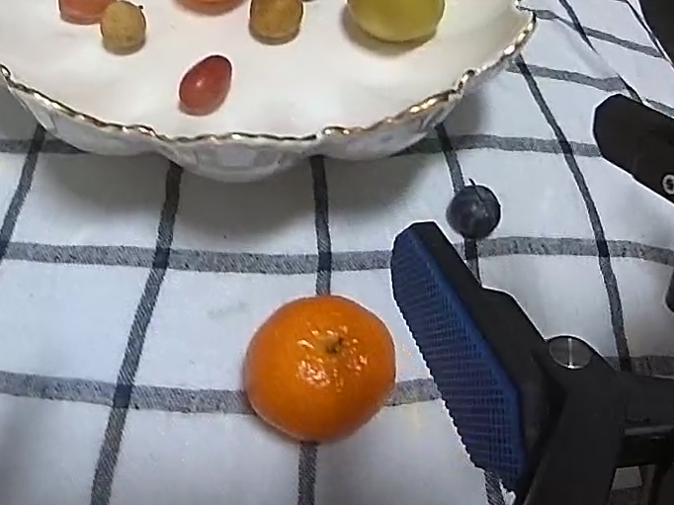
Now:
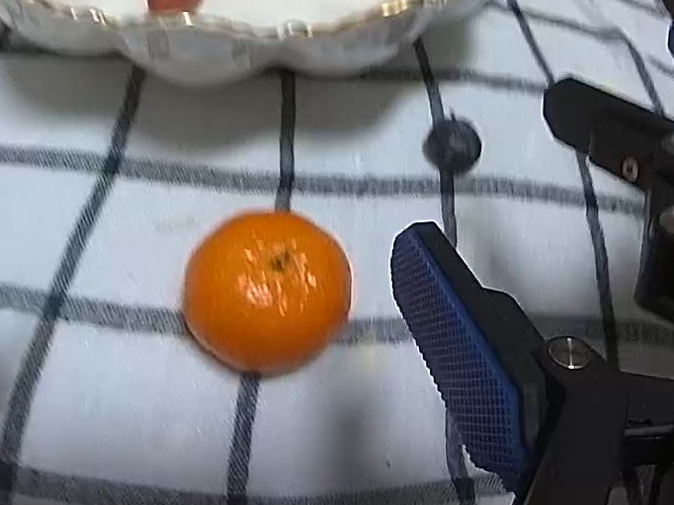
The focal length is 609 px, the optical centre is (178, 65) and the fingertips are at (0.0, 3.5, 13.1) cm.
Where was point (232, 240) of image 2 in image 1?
[286, 327]
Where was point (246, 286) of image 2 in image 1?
[302, 368]
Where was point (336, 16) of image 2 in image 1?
[364, 108]
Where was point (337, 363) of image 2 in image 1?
[386, 422]
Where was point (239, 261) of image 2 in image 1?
[294, 346]
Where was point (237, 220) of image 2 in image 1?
[287, 308]
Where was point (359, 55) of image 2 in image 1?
[391, 145]
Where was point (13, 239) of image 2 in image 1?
[76, 335]
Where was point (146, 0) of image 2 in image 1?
[178, 93]
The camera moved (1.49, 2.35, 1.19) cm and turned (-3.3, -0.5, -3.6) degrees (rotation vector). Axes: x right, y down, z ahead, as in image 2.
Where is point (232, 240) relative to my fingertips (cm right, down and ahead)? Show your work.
In image 1: (286, 327)
Lens distortion: too large to triangulate
Depth by eye ≈ 15.4 cm
Right of the camera ≈ 1.4 cm
Down from the camera ≈ 4.6 cm
Offset = (right, down, depth) - fingertips = (1.4, 4.6, 15.4) - (0.0, 3.5, 13.1) = (1.4, 1.1, 2.3) cm
Would the fingertips close on that exact spot? no
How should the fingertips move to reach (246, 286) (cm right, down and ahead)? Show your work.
In image 1: (302, 368)
Lens distortion: too large to triangulate
Depth by eye ≈ 14.5 cm
Right of the camera ≈ 1.7 cm
Down from the camera ≈ 5.5 cm
Offset = (right, down, depth) - fingertips = (1.7, 5.5, 14.5) - (0.0, 3.5, 13.1) = (1.7, 2.0, 1.4) cm
Would the fingertips close on that exact spot? no
